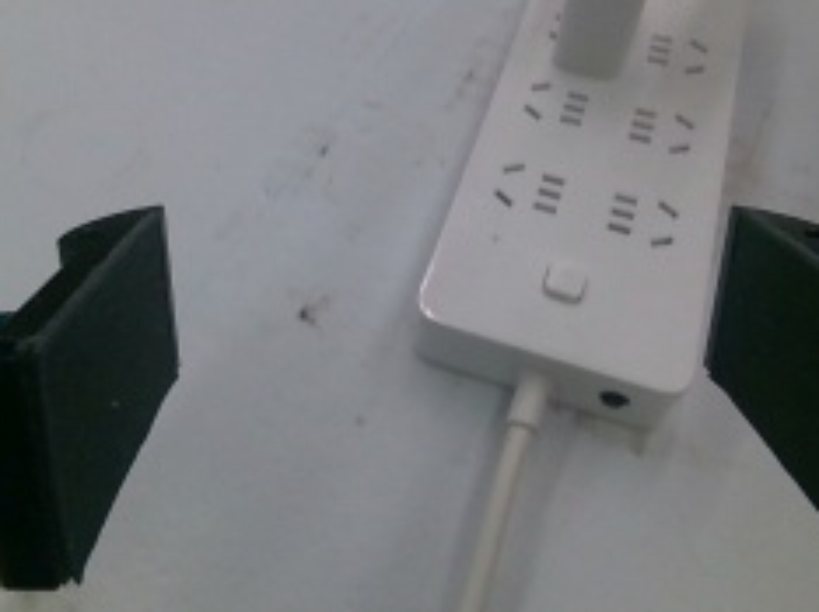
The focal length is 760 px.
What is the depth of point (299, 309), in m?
0.273
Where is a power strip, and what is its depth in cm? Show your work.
Pixel: (568, 274)
Edges: (487, 114), (719, 191)
Apparent span = √((719 − 487)² + (191 − 114)²) = 244 px
Physical span ≈ 8.5 cm
Depth = focal length × physical span / apparent span = 760 × 8.5 / 244 = 26.5 cm
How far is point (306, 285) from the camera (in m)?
0.279
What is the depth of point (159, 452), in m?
0.245
